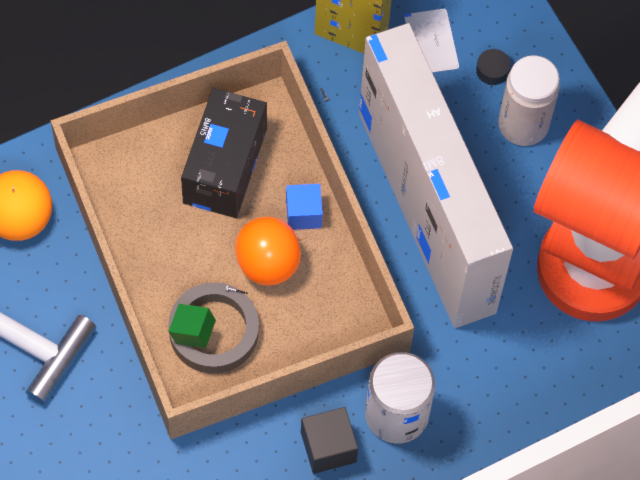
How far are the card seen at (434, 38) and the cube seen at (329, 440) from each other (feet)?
Straight line: 1.9 feet.
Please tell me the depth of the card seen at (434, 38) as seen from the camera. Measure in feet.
Its depth is about 9.4 feet.
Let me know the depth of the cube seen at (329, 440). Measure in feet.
Somewhere near 8.5 feet.
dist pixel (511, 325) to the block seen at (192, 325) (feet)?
It comes to 1.2 feet.
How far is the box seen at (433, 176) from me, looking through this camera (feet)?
The box seen at (433, 176) sits about 8.4 feet away.
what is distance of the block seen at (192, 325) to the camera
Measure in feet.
8.6 feet.
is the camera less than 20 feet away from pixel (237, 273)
Yes
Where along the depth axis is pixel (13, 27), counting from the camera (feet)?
Around 11.9 feet.
